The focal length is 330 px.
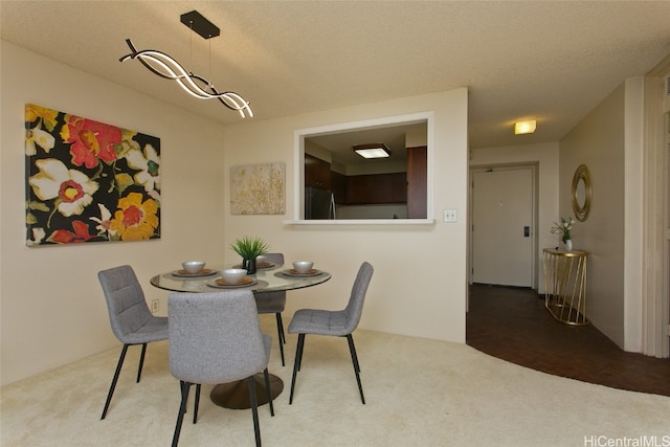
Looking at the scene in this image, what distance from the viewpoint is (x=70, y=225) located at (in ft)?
8.69

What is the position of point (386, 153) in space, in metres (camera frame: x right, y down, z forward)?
(0.76, -1.02, 4.87)

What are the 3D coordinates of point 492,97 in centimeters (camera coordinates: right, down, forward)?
(156, -125, 331)

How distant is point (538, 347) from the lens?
301 centimetres

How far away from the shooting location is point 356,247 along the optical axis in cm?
359

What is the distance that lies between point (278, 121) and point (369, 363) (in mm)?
2840

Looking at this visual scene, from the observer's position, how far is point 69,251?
8.77 ft

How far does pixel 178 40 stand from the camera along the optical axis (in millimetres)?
2283

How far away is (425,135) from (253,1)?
2757 mm

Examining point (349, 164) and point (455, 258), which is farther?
point (349, 164)

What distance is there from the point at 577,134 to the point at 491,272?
2.52 m

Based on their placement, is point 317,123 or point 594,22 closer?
point 594,22

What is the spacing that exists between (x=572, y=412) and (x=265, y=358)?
1823 millimetres

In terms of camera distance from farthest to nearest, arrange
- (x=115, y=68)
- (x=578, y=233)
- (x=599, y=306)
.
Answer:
(x=578, y=233), (x=599, y=306), (x=115, y=68)

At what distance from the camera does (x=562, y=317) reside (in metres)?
3.98

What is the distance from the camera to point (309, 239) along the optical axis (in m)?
3.83

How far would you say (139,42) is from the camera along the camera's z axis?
2311 mm

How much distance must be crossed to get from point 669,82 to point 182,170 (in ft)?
14.5

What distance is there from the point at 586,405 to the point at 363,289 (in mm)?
1518

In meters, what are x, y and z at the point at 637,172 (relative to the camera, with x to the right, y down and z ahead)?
(2.58, -0.44, 2.85)

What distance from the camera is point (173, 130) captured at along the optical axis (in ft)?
11.7

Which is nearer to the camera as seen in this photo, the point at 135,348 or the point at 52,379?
the point at 52,379

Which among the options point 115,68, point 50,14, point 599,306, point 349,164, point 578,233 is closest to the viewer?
point 50,14
